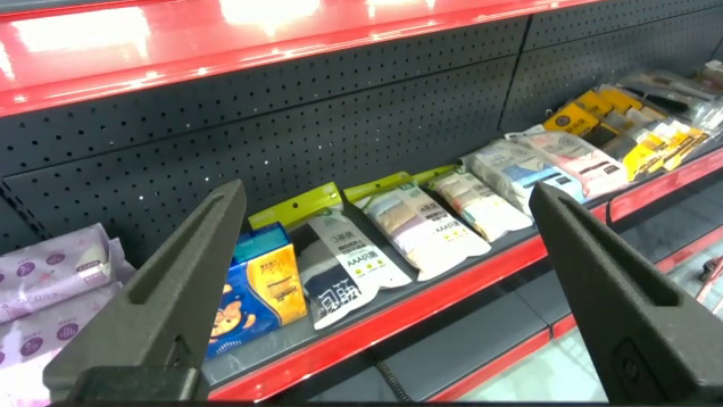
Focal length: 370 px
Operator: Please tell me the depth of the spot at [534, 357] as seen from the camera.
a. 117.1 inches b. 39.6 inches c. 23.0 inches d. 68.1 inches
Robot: b
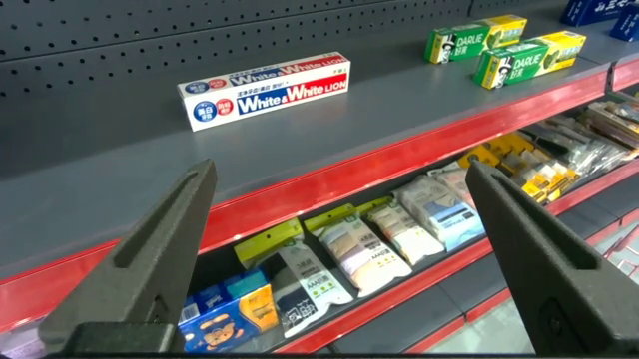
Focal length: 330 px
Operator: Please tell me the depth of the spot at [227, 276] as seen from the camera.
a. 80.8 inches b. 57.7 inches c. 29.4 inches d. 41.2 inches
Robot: c
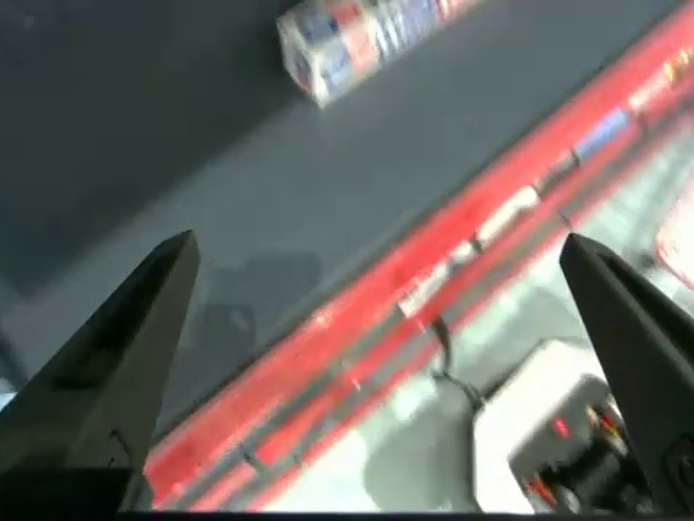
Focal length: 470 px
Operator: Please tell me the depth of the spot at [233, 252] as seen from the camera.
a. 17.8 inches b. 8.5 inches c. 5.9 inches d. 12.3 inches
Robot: d
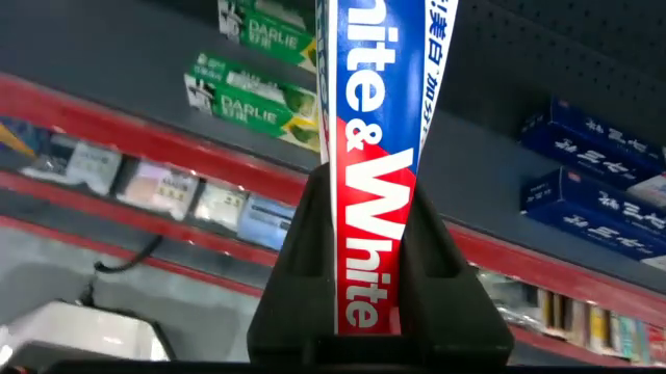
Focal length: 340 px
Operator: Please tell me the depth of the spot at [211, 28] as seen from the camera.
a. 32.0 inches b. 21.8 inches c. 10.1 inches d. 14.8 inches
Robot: d
